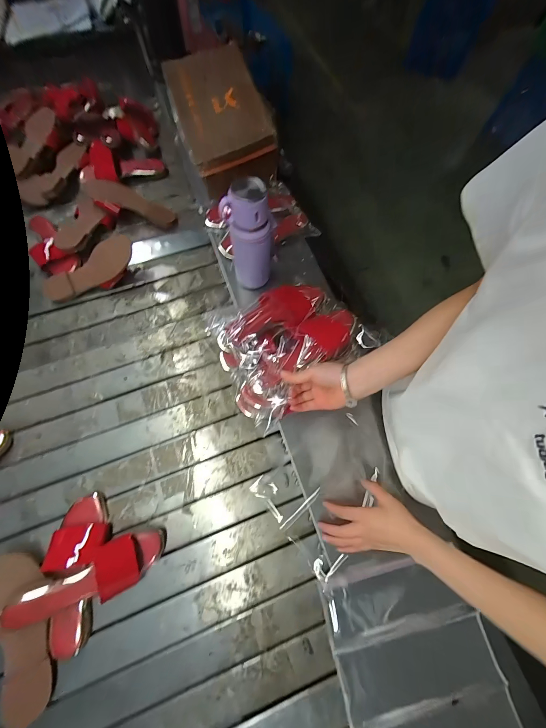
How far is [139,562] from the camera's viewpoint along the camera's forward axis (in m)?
0.488

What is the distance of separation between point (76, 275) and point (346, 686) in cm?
97.5

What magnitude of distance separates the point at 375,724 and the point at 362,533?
0.907 ft

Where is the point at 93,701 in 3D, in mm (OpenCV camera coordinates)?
(-291, 546, 438)

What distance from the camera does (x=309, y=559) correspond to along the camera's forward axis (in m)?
0.496

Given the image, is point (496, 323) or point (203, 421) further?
point (203, 421)

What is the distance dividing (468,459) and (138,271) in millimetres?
779

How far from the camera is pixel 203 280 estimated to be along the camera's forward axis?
0.712 meters

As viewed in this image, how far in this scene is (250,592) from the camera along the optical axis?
0.488 meters

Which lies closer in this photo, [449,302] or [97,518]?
[449,302]

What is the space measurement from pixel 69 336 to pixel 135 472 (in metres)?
0.377

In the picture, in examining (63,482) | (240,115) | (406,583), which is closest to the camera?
(406,583)

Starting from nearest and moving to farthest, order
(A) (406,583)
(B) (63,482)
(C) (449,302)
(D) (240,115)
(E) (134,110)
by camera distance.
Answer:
(C) (449,302), (A) (406,583), (B) (63,482), (D) (240,115), (E) (134,110)

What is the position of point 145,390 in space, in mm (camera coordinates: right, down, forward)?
(-288, 61, 613)

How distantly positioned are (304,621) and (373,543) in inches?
7.78

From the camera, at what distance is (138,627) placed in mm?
469

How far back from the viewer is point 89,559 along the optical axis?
0.459 meters

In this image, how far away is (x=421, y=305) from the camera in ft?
5.203

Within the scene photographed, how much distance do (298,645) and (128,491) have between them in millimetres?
411

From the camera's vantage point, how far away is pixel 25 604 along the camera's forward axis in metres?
0.421

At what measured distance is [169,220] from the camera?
762mm

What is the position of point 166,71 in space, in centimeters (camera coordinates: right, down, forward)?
(-26.5, -73.2, 67.6)

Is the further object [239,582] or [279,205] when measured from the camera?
[279,205]
